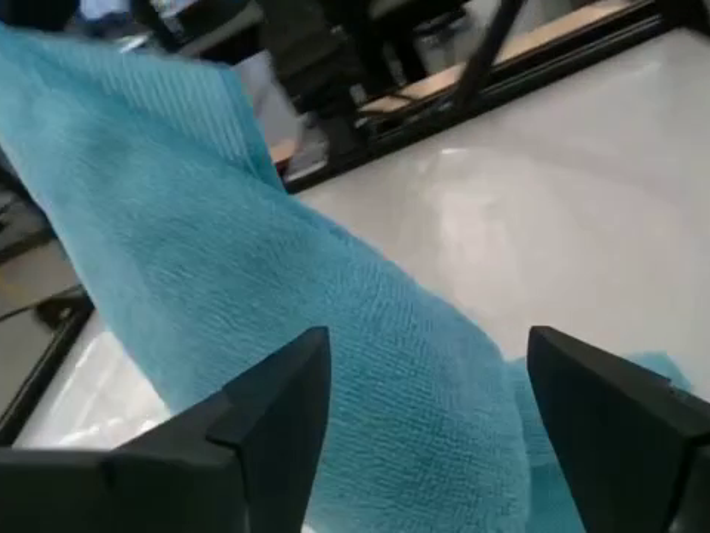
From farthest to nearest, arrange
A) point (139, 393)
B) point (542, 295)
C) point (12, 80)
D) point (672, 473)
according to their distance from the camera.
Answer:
point (139, 393)
point (542, 295)
point (12, 80)
point (672, 473)

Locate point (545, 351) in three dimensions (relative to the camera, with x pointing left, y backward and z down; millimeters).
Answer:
(-39, -94, 17)

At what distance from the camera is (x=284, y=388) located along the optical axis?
0.075 metres

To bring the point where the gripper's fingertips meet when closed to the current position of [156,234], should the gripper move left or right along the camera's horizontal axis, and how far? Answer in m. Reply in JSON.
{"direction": "left", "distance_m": 0.072}

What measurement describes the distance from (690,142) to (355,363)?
323 millimetres

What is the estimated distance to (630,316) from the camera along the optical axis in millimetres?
255

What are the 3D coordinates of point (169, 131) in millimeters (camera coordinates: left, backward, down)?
(52, -138, -38)

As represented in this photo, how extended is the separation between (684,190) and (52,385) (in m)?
0.598

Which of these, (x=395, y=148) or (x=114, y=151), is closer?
(x=114, y=151)

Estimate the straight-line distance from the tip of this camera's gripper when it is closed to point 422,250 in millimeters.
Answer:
276

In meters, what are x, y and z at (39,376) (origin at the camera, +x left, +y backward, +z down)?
(0.330, -0.520, 0.116)

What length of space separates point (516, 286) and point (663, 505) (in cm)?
25.8

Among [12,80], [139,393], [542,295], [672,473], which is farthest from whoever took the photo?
[139,393]

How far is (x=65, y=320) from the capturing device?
588 mm

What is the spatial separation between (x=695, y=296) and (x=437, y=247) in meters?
0.180

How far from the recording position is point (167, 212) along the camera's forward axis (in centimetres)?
13.4

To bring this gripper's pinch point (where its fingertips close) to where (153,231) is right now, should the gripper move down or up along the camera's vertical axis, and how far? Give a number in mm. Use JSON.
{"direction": "up", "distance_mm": 30}

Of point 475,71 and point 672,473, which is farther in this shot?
point 475,71

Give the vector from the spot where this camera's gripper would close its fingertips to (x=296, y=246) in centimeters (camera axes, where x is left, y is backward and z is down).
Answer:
(3.4, -3.1, -2.6)

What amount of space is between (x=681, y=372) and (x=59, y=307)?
0.668m

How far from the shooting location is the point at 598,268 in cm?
28.8

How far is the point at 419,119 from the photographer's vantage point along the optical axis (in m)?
0.501

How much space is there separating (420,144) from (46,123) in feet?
1.364

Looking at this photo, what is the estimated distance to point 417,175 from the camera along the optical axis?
466 mm

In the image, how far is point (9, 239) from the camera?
3867 millimetres

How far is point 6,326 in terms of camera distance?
9.382 feet

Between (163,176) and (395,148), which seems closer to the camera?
(163,176)
